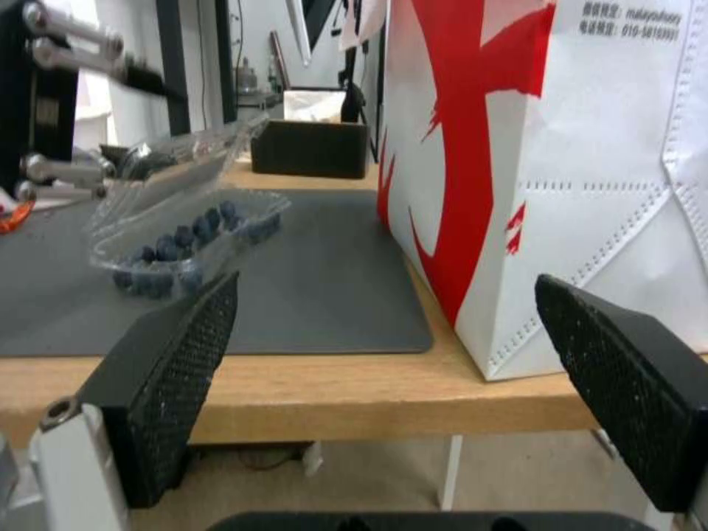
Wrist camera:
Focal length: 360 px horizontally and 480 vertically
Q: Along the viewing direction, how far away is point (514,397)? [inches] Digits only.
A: 8.2
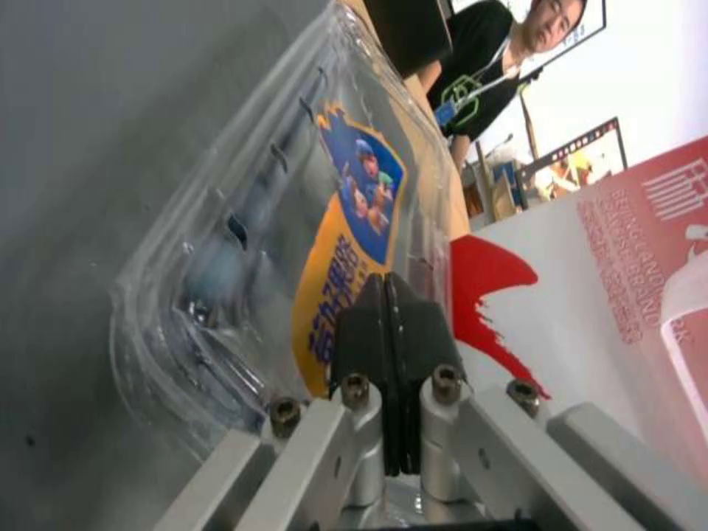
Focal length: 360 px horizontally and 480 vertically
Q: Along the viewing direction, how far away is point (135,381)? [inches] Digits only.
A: 3.7
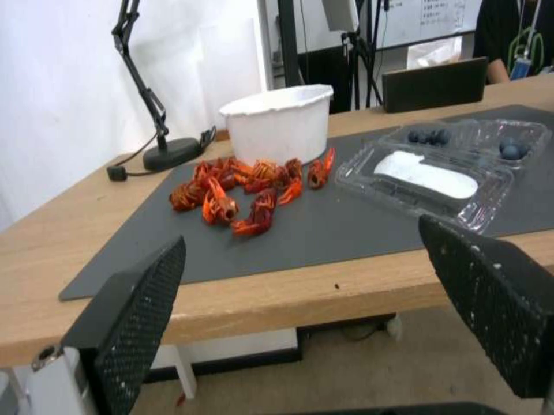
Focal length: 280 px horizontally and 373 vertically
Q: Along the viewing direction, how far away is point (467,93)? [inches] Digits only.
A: 26.9
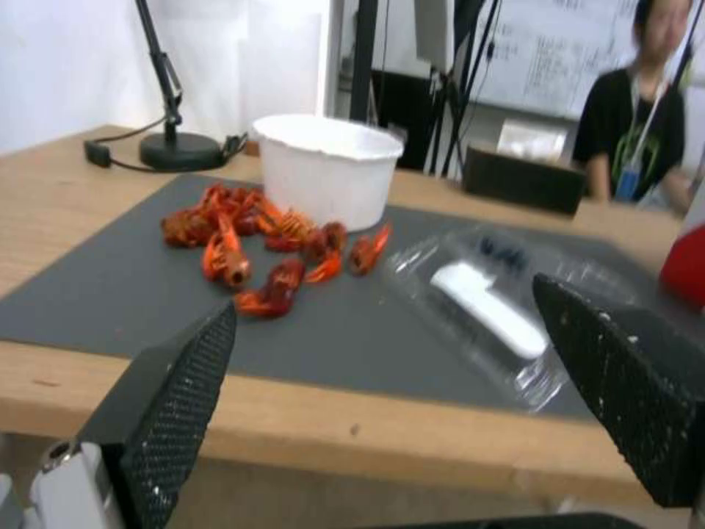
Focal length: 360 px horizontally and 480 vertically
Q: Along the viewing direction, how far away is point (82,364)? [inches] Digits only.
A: 10.5
